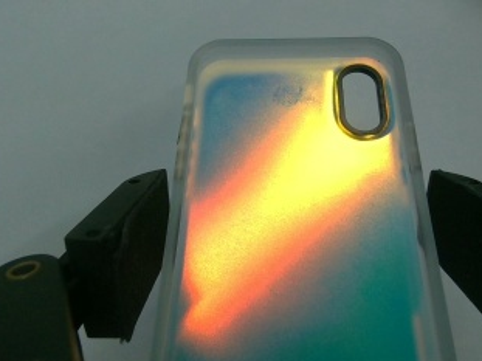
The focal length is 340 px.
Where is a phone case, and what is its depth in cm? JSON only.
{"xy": [298, 217], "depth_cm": 8.4}
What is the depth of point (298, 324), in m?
0.074
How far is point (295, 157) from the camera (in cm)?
9.2
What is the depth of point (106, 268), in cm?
6.5
